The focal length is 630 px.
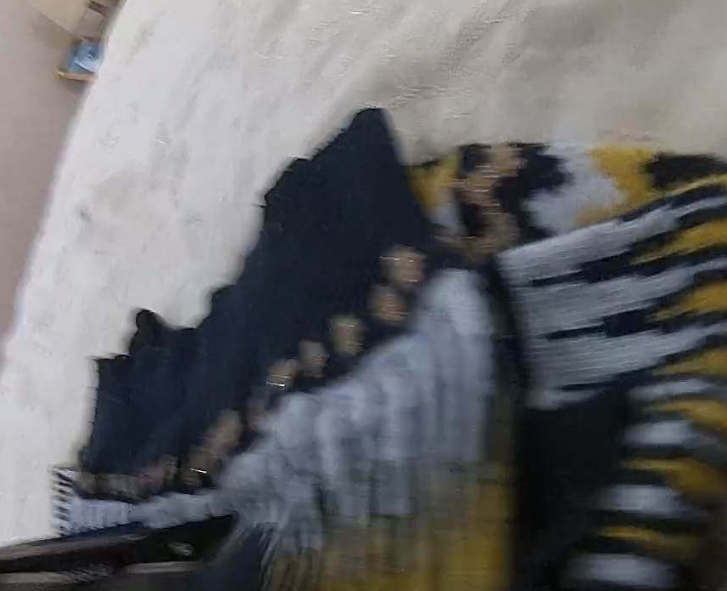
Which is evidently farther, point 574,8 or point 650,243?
point 574,8

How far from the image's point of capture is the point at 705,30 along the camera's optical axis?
0.11 meters

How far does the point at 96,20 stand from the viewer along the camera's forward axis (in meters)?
1.51

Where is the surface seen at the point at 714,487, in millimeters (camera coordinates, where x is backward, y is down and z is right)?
(-82, 28, 54)

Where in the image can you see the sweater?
(407,429)

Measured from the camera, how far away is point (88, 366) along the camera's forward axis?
422mm

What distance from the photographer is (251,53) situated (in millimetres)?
345

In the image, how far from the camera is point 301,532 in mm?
144

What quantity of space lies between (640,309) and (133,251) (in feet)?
1.20

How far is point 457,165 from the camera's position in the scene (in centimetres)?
15.6

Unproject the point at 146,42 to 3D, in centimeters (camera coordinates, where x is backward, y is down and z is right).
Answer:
(-67.0, -30.4, -25.5)

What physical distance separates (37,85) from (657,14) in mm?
1803

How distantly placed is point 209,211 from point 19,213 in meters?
1.46

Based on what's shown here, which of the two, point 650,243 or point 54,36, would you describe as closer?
point 650,243

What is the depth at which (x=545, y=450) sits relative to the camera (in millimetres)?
102

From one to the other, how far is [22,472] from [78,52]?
1.41 metres

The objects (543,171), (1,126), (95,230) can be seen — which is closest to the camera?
(543,171)

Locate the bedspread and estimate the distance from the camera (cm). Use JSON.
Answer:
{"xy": [492, 5], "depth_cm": 17.4}

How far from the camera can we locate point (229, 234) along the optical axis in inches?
10.79

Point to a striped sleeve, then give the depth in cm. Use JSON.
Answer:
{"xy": [672, 343], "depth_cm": 9.1}
